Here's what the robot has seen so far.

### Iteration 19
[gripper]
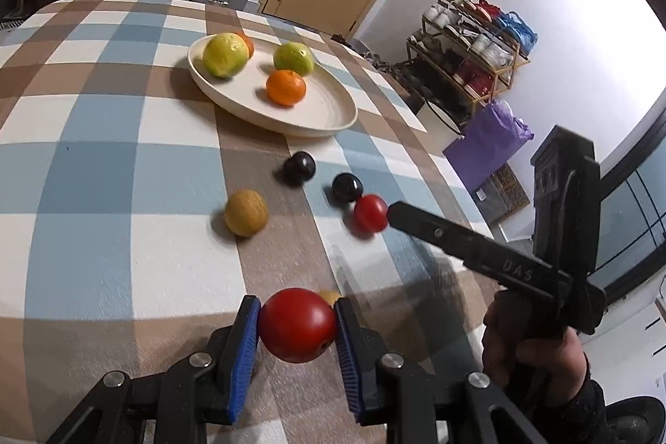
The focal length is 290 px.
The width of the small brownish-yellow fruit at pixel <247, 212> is 2.7 cm.

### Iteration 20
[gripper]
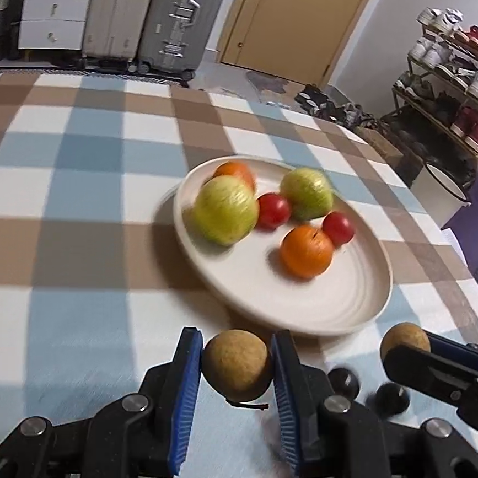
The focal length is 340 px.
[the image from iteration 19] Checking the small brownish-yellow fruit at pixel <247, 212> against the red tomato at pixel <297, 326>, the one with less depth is the red tomato.
